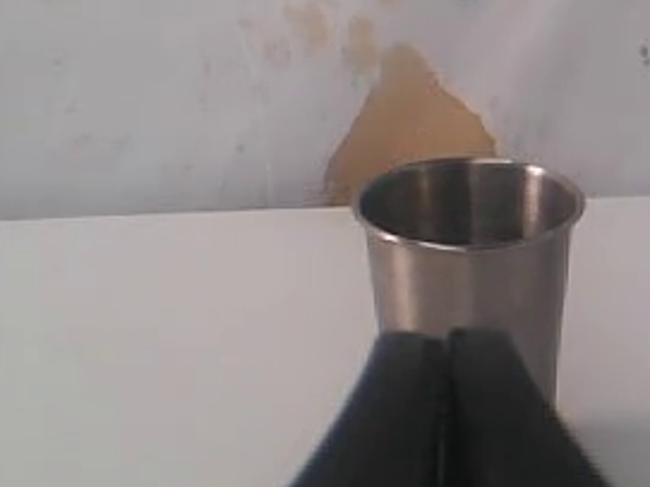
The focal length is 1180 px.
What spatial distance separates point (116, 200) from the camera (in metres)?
0.758

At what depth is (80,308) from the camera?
2.076 feet

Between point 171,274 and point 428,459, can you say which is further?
point 171,274

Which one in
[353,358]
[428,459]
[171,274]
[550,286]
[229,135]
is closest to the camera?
[428,459]

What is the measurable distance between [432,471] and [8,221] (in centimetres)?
70.0

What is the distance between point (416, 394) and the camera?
10.1 centimetres

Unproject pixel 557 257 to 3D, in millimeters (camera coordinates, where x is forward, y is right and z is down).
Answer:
(423, 83, 5)

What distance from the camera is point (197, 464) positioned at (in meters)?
0.501

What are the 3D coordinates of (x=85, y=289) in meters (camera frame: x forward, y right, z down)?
(0.653, -0.127, 0.023)

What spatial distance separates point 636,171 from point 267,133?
9.21 inches

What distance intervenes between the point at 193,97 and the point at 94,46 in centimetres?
6.5

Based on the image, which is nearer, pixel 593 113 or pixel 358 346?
pixel 358 346

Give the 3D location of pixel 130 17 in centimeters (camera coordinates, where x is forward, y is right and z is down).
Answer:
(70.7, -11.6, -13.5)

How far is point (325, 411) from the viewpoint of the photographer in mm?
530

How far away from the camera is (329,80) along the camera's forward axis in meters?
0.718

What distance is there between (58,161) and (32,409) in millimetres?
241

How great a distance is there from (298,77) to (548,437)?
2.086 ft

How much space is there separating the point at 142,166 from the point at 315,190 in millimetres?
108

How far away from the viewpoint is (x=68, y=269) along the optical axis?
2.218ft

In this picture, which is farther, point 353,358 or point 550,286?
point 353,358

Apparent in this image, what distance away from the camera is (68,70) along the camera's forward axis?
723mm

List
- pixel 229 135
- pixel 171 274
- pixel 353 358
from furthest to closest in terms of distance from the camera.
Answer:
pixel 229 135 → pixel 171 274 → pixel 353 358

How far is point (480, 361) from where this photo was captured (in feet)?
0.355
